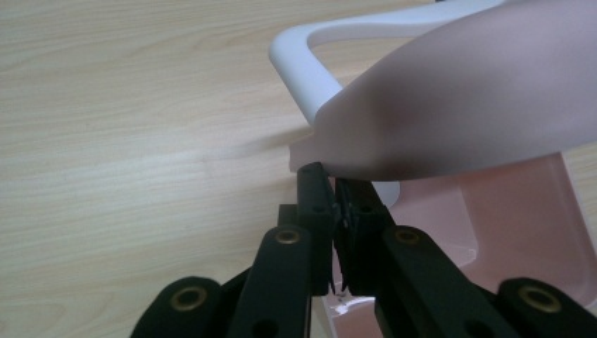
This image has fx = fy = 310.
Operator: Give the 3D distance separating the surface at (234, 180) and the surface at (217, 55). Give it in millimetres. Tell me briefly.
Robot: It's about 136 millimetres.
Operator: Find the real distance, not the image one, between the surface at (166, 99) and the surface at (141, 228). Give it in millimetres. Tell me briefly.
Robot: Close to 133 millimetres.
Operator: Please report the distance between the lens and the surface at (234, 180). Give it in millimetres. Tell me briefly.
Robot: Close to 319 millimetres.
